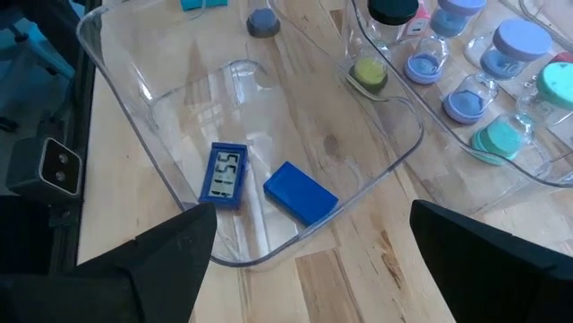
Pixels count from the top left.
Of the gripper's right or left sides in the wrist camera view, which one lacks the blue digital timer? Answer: right
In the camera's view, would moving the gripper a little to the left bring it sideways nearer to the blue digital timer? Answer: yes
